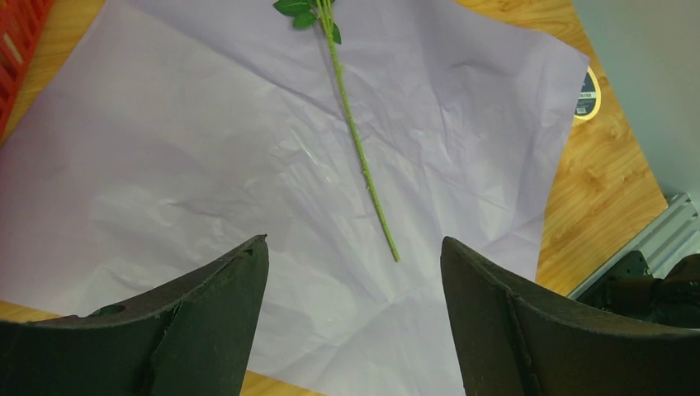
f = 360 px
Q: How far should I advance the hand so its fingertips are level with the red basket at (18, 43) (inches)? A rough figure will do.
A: approx. 7 in
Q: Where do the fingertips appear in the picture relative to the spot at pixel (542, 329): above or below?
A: above
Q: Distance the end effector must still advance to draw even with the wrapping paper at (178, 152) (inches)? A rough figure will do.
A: approx. 6 in
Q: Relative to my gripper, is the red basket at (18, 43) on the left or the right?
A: left
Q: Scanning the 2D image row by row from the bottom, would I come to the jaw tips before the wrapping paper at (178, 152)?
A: yes
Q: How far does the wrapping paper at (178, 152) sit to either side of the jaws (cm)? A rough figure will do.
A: 17 cm to the left
